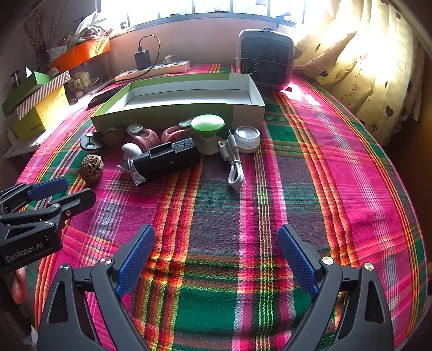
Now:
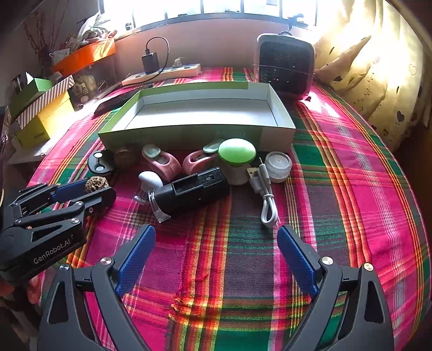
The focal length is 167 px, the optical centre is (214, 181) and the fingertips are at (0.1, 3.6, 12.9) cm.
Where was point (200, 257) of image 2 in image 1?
[169, 214]
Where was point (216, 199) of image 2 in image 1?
[189, 166]
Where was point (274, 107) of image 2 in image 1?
[252, 94]
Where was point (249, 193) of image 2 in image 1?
[219, 161]
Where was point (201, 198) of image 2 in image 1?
[173, 162]
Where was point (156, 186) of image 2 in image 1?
[135, 154]
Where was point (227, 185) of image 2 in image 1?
[197, 152]
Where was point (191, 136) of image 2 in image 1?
[171, 116]
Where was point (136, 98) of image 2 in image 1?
[126, 89]
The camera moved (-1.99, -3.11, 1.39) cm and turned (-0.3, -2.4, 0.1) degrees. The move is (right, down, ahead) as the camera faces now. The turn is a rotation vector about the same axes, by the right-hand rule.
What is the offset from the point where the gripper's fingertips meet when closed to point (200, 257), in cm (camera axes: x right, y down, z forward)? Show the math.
Match in image 1: (169, 214)
Lens distortion: too large to triangulate
Estimated depth: about 11.4 cm
Right of the camera: about -1.0 cm
Down from the camera: about 5.7 cm
From the fingertips = (right, down, depth) - fingertips = (-1.0, 5.7, 11.4) - (0.1, 3.6, 12.9) = (-1.1, 2.1, -1.5) cm
Between the fingers? maybe
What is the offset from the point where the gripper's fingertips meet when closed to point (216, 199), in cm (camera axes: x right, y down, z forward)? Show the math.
Match in image 1: (189, 166)
Lens distortion: small
Without the rotation = (189, 166) rotated by (0.3, 2.4, -0.1) degrees = (196, 165)
Shift in y = 165 - 199 = -34 px
Pixels from centre = 165 - 181 = -16 px
Depth = (focal length * move down - pixels from centre * move ahead) / shift = (167 * (-3.11) - (-16) * 1.39) / (-34) = (-519.37 - (-22.24)) / (-34) = -497.13 / (-34) = 14.6 cm
Right of the camera = (x - centre x) * depth / focal length = (216 - 214) * 14.6 / 167 = 0.2 cm
Down from the camera = (y - centre y) * depth / focal length = (199 - 181) * 14.6 / 167 = 1.6 cm
From the fingertips = (right, down, depth) - fingertips = (0.2, 1.6, 14.6) - (0.1, 3.6, 12.9) = (0.1, -2.0, 1.7) cm
Between the fingers? no
